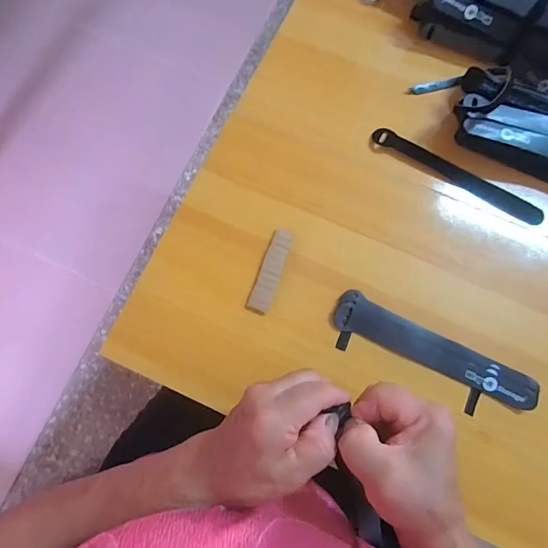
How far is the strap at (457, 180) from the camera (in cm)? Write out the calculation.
Edge pixels: (372, 132), (543, 221)
True span: about 20.9 cm
Span in pixels = sqrt((543 - 372)^2 + (221 - 132)^2) = 193 px
Focal length: about 390 px
Depth = focal length * true span / span in pixels = 390 * 20.9 / 193 = 42.2 cm
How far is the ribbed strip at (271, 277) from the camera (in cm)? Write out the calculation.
Edge pixels: (286, 230), (254, 312)
True span: about 8.8 cm
Span in pixels = sqrt((286 - 254)^2 + (312 - 230)^2) = 88 px
Depth = focal length * true span / span in pixels = 390 * 8.8 / 88 = 39.0 cm
